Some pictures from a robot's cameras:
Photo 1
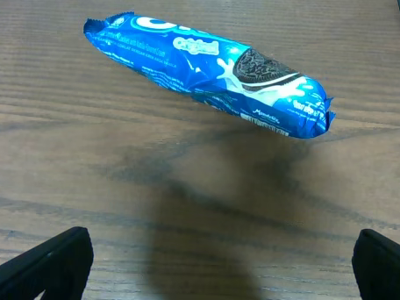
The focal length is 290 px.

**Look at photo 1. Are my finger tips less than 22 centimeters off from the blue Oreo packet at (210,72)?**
Yes.

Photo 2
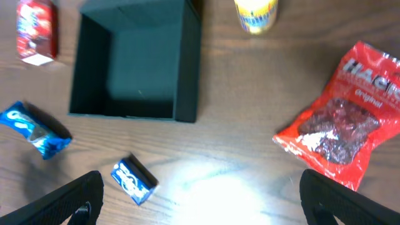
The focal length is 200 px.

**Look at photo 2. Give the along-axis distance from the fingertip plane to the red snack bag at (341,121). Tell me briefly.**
About 15.1 centimeters, forward only.

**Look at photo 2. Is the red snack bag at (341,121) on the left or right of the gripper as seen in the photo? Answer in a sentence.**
For the red snack bag at (341,121), it's right.

